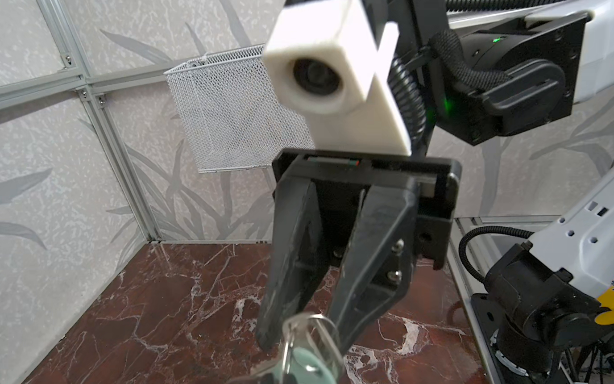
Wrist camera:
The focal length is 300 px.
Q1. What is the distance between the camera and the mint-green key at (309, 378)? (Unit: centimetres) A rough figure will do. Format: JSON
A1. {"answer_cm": 10}

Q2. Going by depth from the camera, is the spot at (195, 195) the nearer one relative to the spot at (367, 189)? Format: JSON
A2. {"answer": false}

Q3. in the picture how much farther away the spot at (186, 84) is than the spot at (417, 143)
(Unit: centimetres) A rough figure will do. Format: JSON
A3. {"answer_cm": 35}

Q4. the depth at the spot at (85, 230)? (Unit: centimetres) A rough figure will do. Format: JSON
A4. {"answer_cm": 62}

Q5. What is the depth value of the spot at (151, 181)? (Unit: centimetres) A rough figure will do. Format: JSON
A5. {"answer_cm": 75}

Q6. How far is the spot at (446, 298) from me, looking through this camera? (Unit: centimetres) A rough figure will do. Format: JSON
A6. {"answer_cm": 51}

